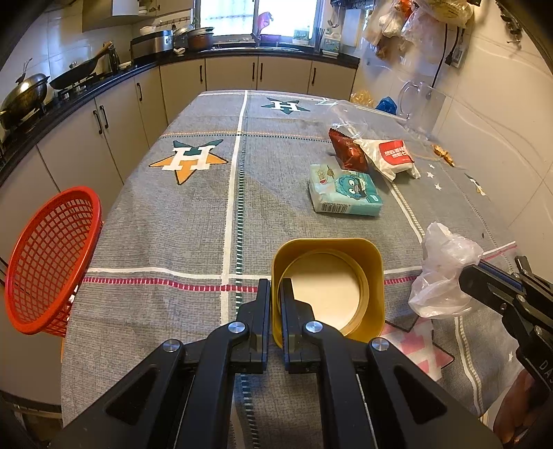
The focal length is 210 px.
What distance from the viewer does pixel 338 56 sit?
4.314 feet

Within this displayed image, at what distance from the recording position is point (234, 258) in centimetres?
16.6

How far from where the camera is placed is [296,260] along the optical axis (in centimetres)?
12.6

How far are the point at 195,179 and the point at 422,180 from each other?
1.122ft

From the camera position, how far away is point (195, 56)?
1.025m

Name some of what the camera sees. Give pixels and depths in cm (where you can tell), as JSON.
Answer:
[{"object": "yellow cup", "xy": [328, 286], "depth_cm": 12.4}, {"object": "table", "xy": [194, 241], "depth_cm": 17.1}, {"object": "tissue pack", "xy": [345, 190], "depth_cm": 20.9}, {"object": "red basket", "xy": [52, 259]}]

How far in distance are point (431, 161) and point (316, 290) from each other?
42.2 centimetres

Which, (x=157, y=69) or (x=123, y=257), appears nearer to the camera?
(x=123, y=257)

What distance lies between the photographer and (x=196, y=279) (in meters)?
0.149

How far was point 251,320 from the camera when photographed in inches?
3.38

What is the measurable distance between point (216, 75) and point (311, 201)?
1477 mm

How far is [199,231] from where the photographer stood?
17.9 cm

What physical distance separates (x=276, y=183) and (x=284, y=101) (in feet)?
1.046

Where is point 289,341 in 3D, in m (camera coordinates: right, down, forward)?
(0.005, 0.043, 0.073)

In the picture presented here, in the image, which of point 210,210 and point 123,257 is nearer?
point 123,257

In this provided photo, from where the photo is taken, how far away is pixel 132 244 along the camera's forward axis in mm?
158

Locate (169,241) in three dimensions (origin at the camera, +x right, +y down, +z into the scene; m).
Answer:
(-0.090, 0.011, 0.167)

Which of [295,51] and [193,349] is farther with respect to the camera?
[295,51]
